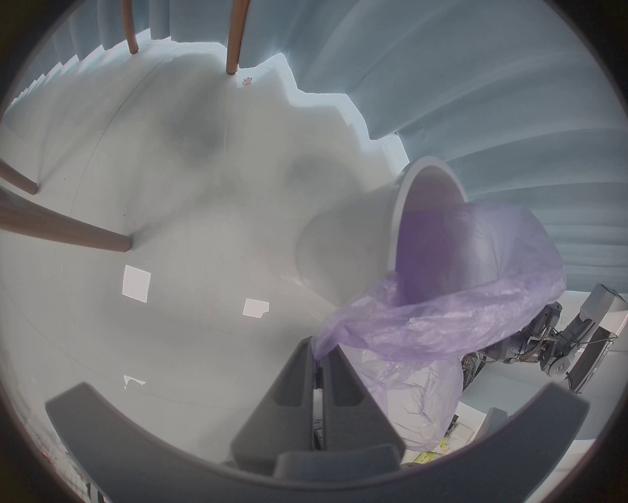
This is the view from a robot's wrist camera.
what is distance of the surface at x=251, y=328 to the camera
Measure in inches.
11.6 in
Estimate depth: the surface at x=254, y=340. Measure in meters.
0.297 m
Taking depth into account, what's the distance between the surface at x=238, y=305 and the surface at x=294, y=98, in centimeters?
47.1 cm
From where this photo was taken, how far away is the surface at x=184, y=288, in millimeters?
243 mm
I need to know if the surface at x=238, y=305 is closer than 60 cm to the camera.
Yes
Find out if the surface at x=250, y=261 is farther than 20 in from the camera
No
